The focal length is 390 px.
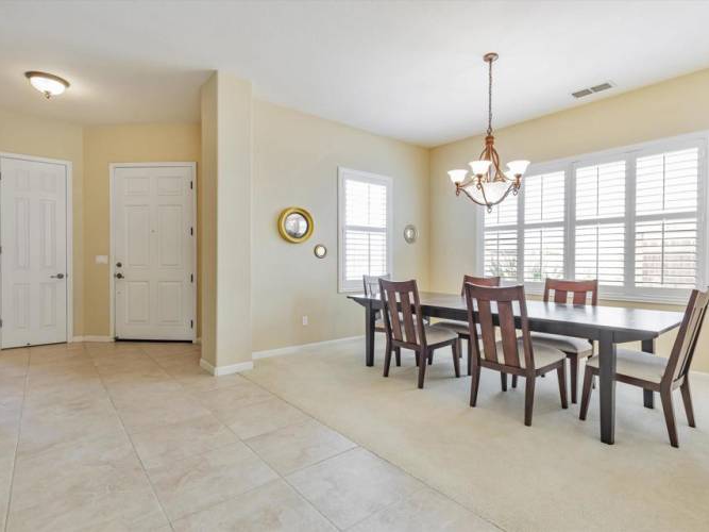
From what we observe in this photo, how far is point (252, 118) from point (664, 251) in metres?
4.38

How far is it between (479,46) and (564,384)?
272 cm

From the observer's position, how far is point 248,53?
3352mm

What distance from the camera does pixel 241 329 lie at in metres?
3.86

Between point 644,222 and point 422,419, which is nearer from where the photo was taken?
point 422,419

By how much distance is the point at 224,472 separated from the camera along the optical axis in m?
2.02

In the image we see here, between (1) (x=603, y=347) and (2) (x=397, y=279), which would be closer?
(1) (x=603, y=347)

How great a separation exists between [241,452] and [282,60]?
3121 millimetres

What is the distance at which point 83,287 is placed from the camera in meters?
5.16

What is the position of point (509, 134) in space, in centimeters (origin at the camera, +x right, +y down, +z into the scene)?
(202, -170, 492)

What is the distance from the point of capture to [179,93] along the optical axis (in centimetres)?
418

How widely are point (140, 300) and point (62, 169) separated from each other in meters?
1.90

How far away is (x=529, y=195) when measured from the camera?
15.5ft

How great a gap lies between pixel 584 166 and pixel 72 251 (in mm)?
6311

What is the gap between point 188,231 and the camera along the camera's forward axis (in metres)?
5.18

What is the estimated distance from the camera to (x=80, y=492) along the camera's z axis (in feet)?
6.17

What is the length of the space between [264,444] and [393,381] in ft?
4.69

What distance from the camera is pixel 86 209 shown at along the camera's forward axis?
17.0ft

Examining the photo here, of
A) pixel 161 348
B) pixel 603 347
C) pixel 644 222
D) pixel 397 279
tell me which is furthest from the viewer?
pixel 397 279

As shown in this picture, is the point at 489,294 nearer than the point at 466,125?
Yes

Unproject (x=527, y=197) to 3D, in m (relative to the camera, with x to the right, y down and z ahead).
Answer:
(2.19, -0.86, 4.76)

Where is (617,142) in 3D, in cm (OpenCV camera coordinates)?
(276, -130, 394)

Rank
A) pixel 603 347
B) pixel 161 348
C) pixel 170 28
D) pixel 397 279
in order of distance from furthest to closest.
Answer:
1. pixel 397 279
2. pixel 161 348
3. pixel 170 28
4. pixel 603 347
